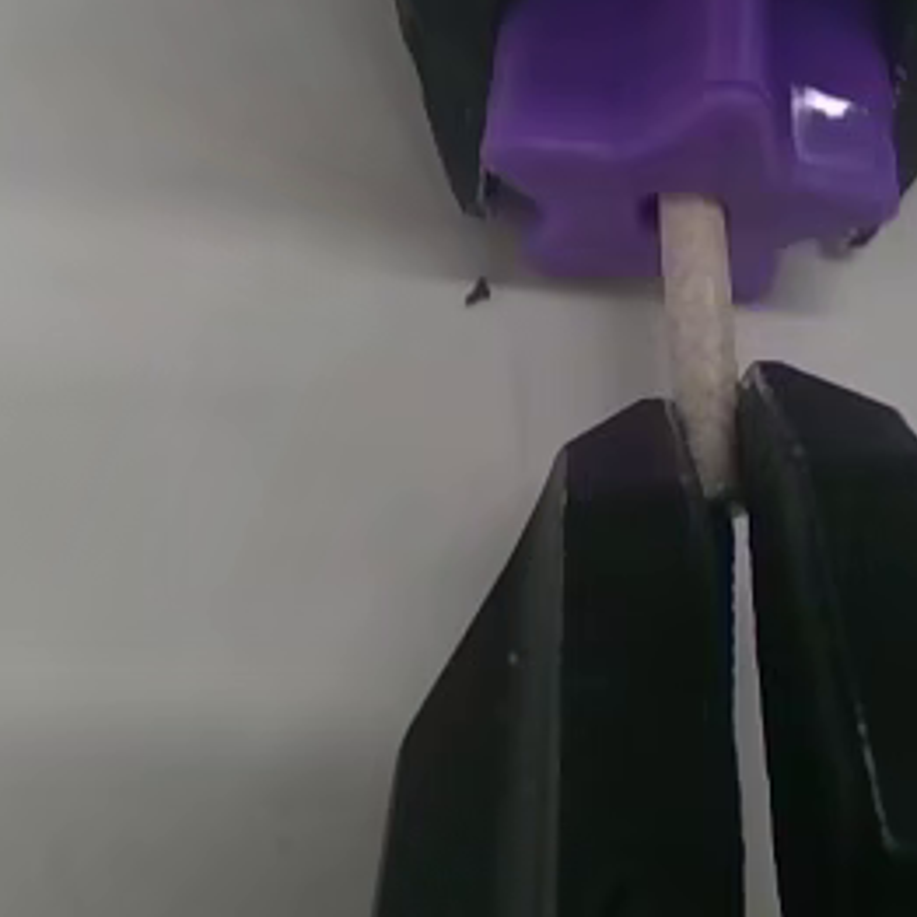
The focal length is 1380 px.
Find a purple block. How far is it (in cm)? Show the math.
Position in the image: (687, 43)
Edges: (495, 69), (875, 40)
Span in pixels = √((875 - 495)² + (69 - 40)²) = 381 px
True span ≈ 2.9 cm
Distance from the camera = focal length × true span / span in pixels = 1380 × 2.9 / 381 = 10.5 cm
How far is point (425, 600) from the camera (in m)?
0.101
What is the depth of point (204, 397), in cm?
10.6
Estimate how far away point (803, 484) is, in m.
0.079
